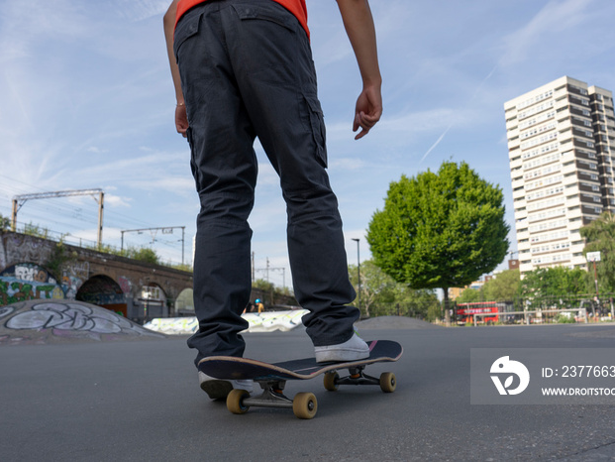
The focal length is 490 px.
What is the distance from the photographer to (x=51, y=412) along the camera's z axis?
5.42ft

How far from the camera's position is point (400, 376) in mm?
2371

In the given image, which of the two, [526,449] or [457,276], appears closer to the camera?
[526,449]

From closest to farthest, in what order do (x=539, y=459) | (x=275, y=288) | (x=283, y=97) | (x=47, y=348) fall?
(x=539, y=459)
(x=283, y=97)
(x=47, y=348)
(x=275, y=288)

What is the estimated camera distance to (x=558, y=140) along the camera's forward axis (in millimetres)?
78088

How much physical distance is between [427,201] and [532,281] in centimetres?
3959

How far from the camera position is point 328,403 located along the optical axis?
5.63ft

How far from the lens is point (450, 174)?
27.5 meters

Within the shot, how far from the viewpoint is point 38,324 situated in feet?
34.2

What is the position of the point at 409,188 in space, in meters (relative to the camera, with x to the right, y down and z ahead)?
(5.88, -2.42, 27.89)

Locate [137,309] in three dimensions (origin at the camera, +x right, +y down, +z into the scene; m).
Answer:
(-10.12, 4.68, 29.00)

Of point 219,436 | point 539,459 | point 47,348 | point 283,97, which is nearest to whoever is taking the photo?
point 539,459

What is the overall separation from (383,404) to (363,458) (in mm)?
662

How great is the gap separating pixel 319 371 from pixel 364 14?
143cm

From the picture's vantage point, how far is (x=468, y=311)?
27.6m

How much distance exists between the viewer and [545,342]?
478 cm

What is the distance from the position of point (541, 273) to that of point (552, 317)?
1517 inches

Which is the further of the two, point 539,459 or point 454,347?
point 454,347

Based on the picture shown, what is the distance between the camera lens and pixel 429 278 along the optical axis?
26.5 metres

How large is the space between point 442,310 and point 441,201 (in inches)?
240

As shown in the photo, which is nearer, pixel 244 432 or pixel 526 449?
pixel 526 449

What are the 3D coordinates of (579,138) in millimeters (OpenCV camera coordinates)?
(43098, -14650, 76242)

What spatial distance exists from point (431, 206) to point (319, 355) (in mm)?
26138
